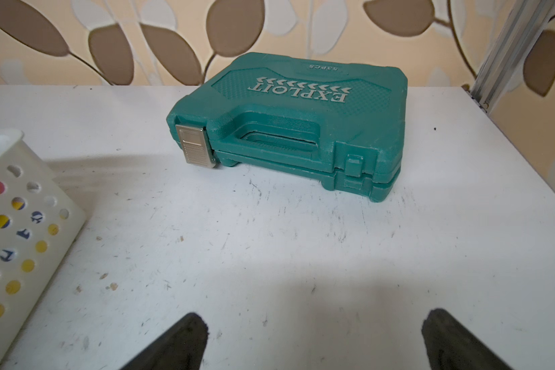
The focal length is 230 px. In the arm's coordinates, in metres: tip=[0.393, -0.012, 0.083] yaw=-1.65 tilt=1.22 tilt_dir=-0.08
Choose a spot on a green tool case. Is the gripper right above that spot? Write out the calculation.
Green tool case: at (307, 118)
Where the gripper would land: (310, 362)
Offset right in the image ≈ -0.004 m
Offset up in the image ≈ 0.179 m
Image right, in the arm's axes = (cos(yaw), sin(yaw)) = (cos(-1.65), sin(-1.65)) = (-0.079, -0.997)
Image up, in the arm's axes = (-sin(yaw), cos(yaw)) = (0.997, -0.079)
Move = offset right * image right + offset up * image up = -0.004 * (-0.079, -0.997) + 0.179 * (0.997, -0.079) = (0.179, -0.010) m
Goal = tip + move = (0.393, -0.012) + (0.179, -0.010) = (0.572, -0.022) m
Length of the move = sqrt(0.179^2 + (-0.010)^2) = 0.179 m
Lined up (within 0.02 m)? 0.179 >= 0.02, so no
